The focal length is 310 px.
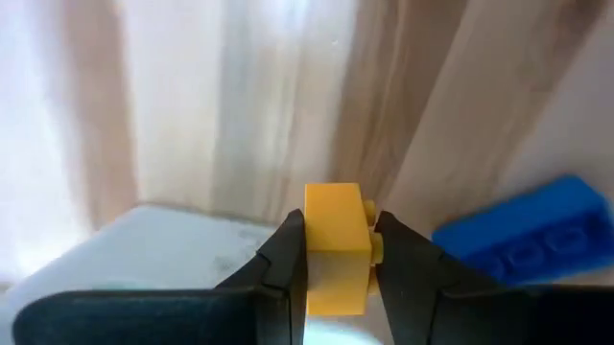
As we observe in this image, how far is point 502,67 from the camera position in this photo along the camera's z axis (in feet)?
0.380

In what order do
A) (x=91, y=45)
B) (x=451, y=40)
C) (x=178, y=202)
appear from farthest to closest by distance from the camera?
1. (x=178, y=202)
2. (x=91, y=45)
3. (x=451, y=40)

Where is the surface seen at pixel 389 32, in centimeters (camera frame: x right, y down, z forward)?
(3.0, -5.3, 11.5)

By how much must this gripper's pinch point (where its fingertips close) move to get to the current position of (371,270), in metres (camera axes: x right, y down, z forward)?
(0.009, 0.010, -0.015)

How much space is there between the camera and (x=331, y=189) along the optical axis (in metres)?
0.109

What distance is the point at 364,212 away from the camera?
0.328 ft

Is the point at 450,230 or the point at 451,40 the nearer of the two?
the point at 451,40

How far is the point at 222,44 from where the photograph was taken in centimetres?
12.6

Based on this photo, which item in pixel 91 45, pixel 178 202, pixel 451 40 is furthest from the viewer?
pixel 178 202

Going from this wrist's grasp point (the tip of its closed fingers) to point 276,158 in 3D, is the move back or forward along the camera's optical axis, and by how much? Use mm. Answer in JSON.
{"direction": "forward", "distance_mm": 40}

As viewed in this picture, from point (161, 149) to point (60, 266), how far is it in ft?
0.215

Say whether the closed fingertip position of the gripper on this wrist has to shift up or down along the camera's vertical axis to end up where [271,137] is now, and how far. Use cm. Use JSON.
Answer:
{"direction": "up", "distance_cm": 3.7}

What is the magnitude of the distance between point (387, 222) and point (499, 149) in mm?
73

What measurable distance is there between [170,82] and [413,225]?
135mm

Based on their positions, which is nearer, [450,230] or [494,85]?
[494,85]

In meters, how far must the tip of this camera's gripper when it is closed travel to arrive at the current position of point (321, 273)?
0.020

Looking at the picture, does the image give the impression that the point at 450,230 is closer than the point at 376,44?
No

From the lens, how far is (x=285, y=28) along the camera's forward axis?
0.392 ft

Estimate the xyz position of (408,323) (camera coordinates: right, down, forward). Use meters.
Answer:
(0.023, 0.035, 0.072)

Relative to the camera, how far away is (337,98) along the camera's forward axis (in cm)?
13.1

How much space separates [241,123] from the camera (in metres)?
0.143

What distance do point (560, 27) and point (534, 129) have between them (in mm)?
38

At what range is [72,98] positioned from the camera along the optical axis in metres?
0.148

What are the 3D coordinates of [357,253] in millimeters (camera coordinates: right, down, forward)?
(14, 23, 90)

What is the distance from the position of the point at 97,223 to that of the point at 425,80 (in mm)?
202

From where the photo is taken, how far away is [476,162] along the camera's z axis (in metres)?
0.136

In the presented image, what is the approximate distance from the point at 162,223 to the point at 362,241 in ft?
0.383
